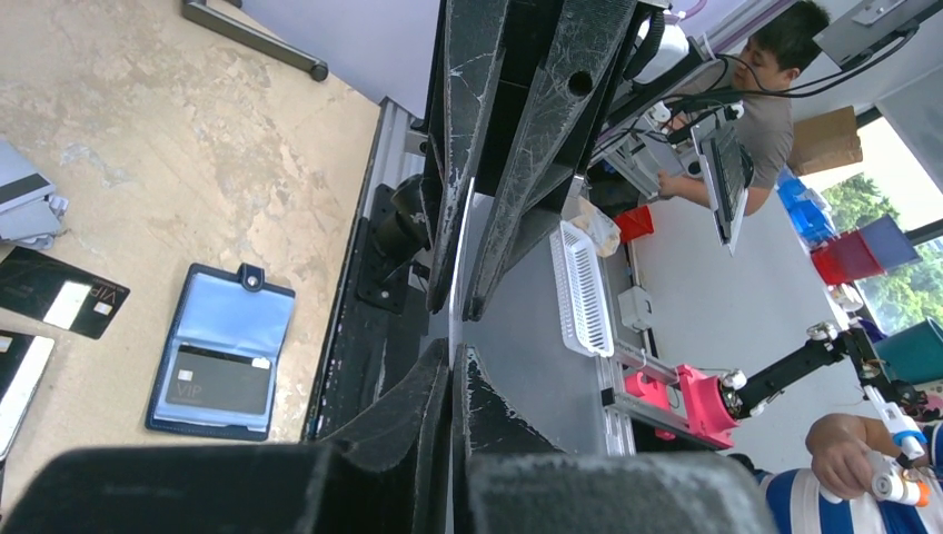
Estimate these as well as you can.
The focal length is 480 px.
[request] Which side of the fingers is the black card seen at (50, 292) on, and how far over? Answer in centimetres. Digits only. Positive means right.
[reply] -34.7
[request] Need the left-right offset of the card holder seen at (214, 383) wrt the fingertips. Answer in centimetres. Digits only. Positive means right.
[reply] -23.5
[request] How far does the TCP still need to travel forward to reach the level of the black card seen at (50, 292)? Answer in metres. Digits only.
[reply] 0.169
